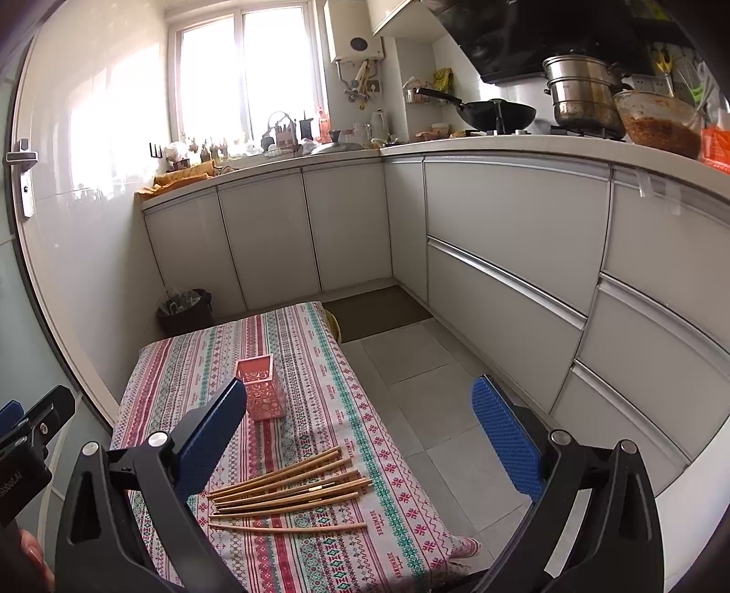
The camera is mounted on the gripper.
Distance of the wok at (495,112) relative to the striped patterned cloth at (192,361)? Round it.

It's about 1.13 m.

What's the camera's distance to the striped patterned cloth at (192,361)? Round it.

The striped patterned cloth at (192,361) sits about 0.64 m away.

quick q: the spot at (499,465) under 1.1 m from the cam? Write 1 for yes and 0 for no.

1

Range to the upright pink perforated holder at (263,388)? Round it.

Close to 0.44 m.

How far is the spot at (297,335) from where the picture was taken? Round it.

0.71 m.

